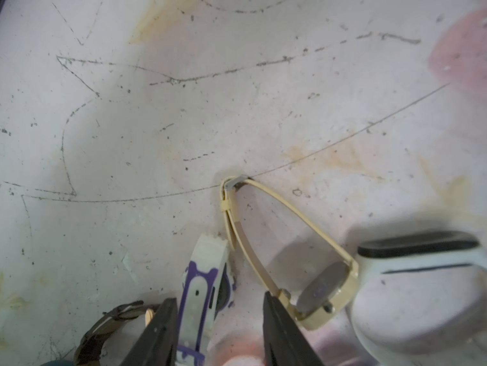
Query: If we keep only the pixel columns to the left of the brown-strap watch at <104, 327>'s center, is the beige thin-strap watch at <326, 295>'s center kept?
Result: No
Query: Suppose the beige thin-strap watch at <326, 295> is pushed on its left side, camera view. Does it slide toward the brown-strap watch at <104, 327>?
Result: No
